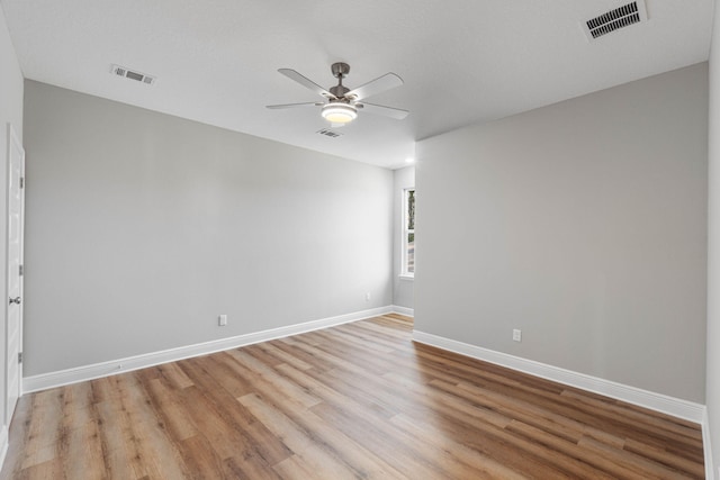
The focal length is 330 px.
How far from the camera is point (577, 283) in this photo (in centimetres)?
320

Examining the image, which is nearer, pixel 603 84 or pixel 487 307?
pixel 603 84

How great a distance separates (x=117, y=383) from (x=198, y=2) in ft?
11.1

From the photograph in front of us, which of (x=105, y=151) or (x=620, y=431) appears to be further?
(x=105, y=151)

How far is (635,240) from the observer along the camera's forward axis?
9.43 ft

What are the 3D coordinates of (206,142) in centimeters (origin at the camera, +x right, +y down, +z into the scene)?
(-191, -121, 413)

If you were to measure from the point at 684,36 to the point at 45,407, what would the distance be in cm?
561

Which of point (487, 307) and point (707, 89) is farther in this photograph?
point (487, 307)

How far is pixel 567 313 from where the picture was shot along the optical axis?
3264 millimetres

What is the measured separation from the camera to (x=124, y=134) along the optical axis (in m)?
3.54

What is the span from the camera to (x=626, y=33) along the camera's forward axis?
2266 millimetres

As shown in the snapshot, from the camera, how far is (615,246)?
9.77ft

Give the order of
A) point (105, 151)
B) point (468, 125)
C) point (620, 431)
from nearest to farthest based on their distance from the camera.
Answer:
point (620, 431)
point (105, 151)
point (468, 125)

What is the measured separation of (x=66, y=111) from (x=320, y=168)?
3054mm

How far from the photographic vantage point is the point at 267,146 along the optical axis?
4711 mm

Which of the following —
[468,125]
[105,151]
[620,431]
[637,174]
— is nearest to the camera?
[620,431]

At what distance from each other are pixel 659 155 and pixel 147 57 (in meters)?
4.25

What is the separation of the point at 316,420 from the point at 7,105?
10.3 feet

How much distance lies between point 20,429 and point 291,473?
2.12m

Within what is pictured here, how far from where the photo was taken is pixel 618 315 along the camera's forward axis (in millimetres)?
2959

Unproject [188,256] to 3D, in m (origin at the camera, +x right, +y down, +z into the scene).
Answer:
(-2.06, 0.20, 4.00)

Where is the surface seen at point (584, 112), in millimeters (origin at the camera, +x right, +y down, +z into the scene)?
(2137, -1211, 3172)

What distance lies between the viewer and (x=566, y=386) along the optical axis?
321cm
